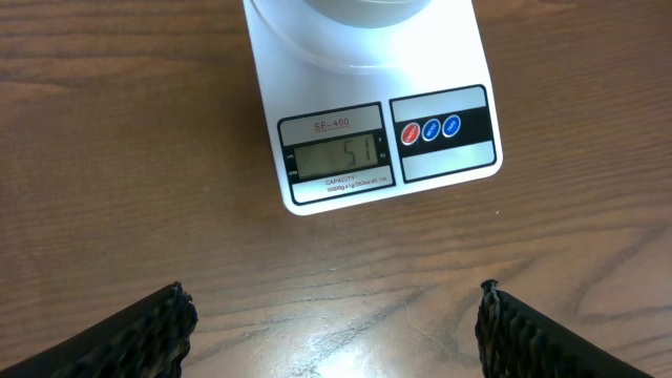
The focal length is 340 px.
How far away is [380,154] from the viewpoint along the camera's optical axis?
0.723ft

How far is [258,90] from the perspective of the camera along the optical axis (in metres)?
0.232

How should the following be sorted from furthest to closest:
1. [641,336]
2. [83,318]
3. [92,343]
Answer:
[641,336] > [83,318] > [92,343]

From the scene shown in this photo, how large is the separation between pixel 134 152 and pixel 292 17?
0.132m

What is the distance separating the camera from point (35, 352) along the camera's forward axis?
0.672 feet

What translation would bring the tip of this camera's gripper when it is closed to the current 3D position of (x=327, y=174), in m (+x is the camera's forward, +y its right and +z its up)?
(0.121, -0.006, 0.043)

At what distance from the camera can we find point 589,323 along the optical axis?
24.5cm

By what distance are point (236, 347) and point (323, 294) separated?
0.064m

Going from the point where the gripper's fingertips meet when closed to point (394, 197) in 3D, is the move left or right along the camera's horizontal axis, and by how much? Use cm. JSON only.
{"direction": "right", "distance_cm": 3.9}

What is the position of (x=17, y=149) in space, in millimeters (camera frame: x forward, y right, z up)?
(213, -203, 25)

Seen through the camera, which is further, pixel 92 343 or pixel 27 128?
pixel 27 128

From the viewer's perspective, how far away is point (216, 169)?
225mm

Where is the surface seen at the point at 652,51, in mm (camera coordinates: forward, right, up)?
(269, 250, 110)

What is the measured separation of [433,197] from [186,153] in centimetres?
17.0

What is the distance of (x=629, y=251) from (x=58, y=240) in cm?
39.6

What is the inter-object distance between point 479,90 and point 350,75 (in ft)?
0.289

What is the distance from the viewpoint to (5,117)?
214 millimetres

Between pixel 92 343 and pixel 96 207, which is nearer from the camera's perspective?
pixel 92 343

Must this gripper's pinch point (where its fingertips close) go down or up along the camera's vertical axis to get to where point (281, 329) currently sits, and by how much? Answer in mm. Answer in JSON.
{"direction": "down", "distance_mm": 57}

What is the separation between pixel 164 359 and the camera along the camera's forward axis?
0.087 metres

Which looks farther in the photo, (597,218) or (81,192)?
(597,218)

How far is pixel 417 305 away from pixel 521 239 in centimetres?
8.9

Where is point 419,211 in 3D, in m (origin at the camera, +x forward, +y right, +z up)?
(0.238, 0.056, -0.015)

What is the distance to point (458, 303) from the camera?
0.236 metres

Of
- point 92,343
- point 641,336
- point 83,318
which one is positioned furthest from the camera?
point 641,336

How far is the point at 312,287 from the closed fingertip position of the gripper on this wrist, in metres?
0.135

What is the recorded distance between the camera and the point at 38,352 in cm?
20.5
